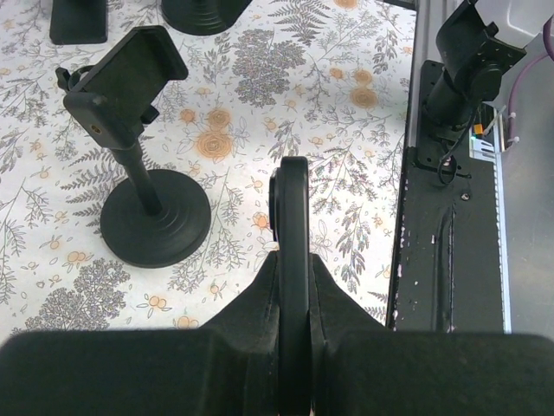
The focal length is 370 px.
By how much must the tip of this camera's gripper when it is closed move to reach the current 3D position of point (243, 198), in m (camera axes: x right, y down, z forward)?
(-0.046, -0.031, 0.283)

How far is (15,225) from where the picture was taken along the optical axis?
40.0cm

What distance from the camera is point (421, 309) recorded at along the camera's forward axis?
0.384m

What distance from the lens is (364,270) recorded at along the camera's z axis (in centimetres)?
40.1

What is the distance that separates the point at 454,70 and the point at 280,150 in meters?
0.220

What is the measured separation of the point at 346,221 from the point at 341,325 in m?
0.357

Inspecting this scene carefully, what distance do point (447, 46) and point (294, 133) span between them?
0.204m

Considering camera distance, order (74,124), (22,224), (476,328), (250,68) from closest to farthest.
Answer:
1. (476,328)
2. (22,224)
3. (74,124)
4. (250,68)

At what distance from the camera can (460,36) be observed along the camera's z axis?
392 mm

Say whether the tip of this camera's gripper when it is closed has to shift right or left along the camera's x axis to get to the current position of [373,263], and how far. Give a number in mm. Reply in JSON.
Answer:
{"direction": "right", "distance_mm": 99}

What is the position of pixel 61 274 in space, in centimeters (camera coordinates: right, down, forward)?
(-21.1, 6.5, 37.9)

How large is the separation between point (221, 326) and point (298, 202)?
3.5 cm

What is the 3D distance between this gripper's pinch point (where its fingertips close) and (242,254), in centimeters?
25.8

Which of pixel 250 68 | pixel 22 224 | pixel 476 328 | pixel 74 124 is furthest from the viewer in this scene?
pixel 250 68

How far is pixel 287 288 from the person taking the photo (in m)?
0.090

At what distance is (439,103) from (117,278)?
1.415 ft

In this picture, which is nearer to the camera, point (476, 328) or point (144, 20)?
point (476, 328)

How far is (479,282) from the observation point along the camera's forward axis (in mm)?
399

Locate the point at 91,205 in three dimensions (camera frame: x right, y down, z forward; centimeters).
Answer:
(-20.0, -0.2, 41.6)

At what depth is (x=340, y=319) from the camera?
81 millimetres

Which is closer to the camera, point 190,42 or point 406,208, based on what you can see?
point 406,208

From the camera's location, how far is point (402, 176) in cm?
46.8

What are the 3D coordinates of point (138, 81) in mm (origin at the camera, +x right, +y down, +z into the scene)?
(-83, -76, 230)

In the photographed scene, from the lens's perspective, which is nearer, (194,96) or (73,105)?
(73,105)

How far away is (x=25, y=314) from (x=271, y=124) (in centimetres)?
33.2

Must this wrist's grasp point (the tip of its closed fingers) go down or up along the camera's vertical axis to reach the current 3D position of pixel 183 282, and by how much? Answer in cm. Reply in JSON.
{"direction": "down", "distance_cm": 5.6}

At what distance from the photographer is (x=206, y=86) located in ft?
1.665
